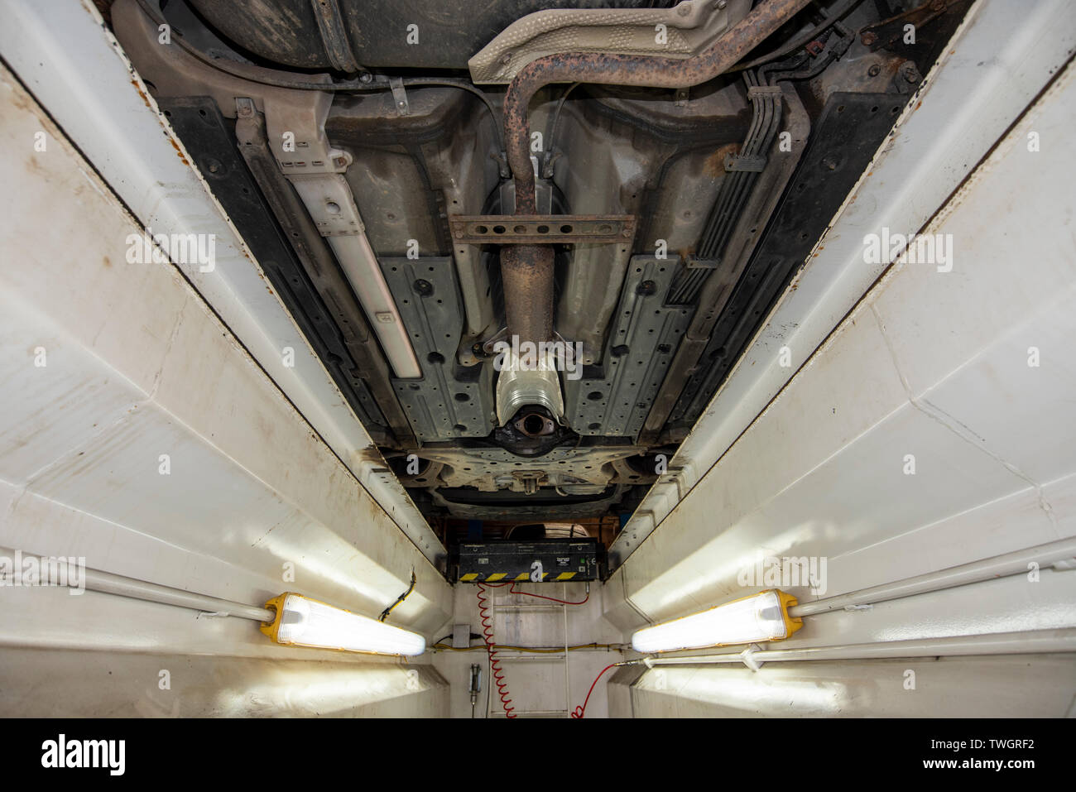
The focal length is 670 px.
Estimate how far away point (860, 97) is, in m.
1.197
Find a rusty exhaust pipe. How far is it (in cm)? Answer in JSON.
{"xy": [528, 290], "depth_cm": 145.5}
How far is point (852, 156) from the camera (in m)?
1.274
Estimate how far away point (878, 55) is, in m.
1.173
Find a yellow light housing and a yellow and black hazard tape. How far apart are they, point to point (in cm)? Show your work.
Yellow light housing: at (724, 626), depth: about 183.6 cm
Yellow and black hazard tape: at (516, 579), depth: about 322.8 cm
Difference in the image plane: about 67.1 cm
Depth difference = 322.8 - 183.6 = 139.2 cm
Distance = sqrt(difference in the image plane^2 + depth difference^2) = sqrt(67.1^2 + 139.2^2) = 154.5 cm
